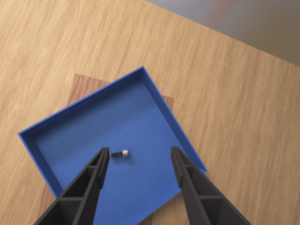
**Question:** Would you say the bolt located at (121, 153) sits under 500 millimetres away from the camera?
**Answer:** Yes.

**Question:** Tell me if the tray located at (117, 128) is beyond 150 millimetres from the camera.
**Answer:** Yes.

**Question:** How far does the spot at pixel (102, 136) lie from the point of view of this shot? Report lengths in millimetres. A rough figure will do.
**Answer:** Its depth is about 349 millimetres.

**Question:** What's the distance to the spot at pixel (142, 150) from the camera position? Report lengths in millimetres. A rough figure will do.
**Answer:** Close to 364 millimetres.

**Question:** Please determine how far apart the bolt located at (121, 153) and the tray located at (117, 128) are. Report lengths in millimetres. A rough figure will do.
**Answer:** They're about 48 millimetres apart.

